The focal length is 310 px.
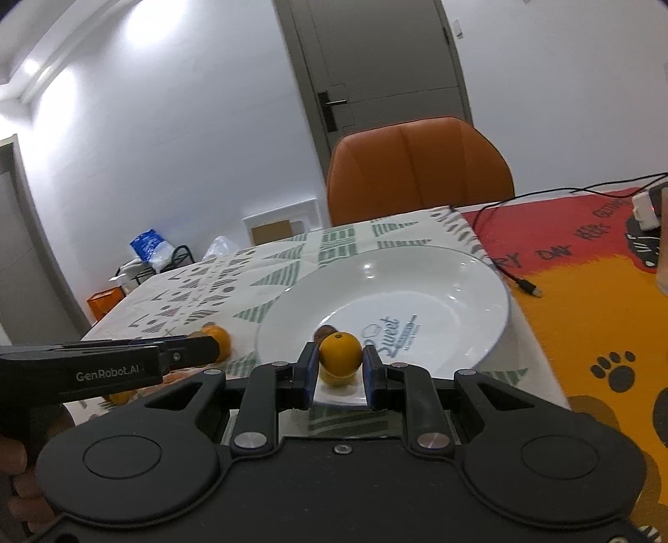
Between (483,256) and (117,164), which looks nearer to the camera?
(483,256)

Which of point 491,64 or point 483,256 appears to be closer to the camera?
point 483,256

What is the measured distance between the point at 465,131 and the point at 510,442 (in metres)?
0.83

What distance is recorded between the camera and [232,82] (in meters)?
1.44

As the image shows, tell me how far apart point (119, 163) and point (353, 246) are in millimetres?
2105

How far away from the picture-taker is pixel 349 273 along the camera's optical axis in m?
0.33

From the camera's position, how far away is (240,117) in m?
1.54

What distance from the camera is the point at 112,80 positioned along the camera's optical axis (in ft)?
4.48

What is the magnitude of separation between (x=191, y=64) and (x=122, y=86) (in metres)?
0.57

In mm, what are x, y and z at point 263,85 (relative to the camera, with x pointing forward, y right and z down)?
(1456, -440, -1051)

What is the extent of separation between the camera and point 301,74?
1.43m

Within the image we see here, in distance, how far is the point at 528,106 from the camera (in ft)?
2.90

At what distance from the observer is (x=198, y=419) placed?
0.06 m

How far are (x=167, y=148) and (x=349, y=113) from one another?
1144mm

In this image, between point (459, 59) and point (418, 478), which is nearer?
point (418, 478)

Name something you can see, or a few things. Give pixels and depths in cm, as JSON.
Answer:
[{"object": "plate", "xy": [459, 272], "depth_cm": 27.5}, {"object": "red-orange mat", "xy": [585, 301], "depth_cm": 23.2}]

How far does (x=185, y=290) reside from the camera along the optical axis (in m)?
0.49

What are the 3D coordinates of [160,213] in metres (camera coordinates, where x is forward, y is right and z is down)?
(1.818, -1.236, -0.420)
